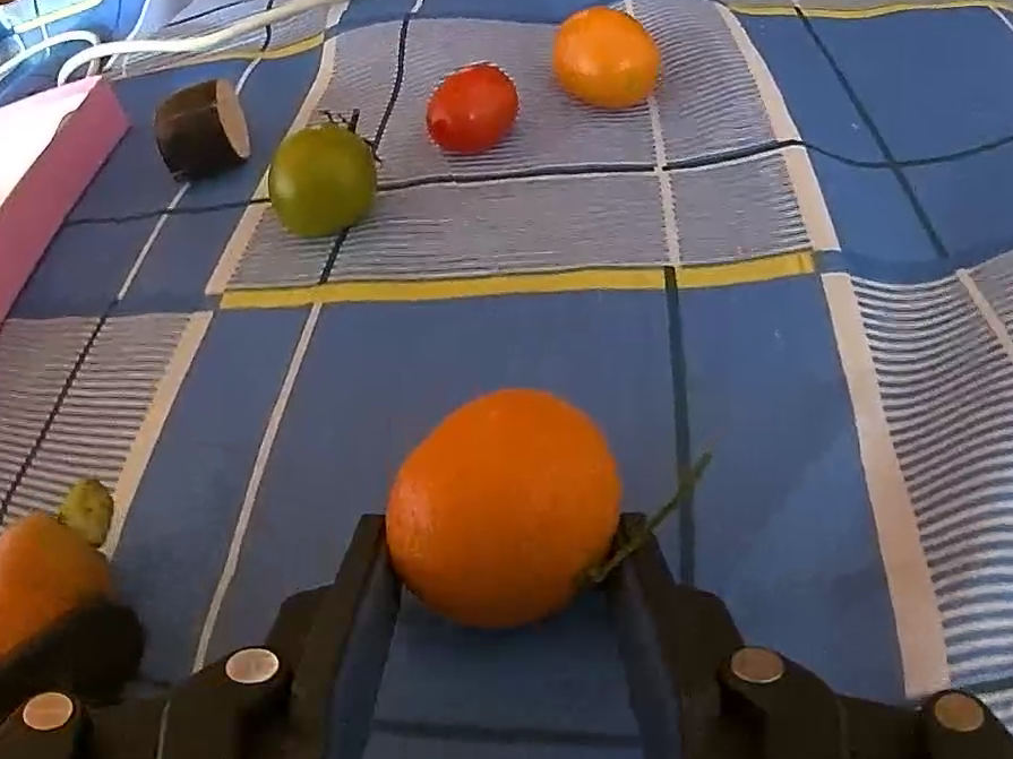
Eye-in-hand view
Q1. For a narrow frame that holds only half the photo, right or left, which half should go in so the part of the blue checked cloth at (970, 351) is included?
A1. Right

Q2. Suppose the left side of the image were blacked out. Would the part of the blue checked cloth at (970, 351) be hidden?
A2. No

